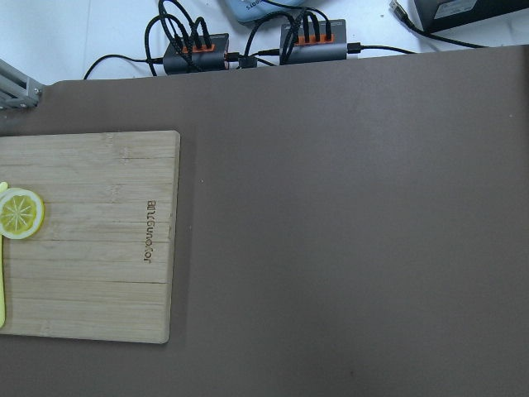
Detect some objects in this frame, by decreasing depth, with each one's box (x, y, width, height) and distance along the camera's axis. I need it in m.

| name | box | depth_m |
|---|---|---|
| black power adapter | [163, 33, 66, 41] | 0.543 |
| gray metal bracket | [0, 60, 44, 50] | 0.462 |
| lemon slice | [0, 189, 45, 50] | 0.449 |
| wooden cutting board | [0, 131, 179, 212] | 0.432 |

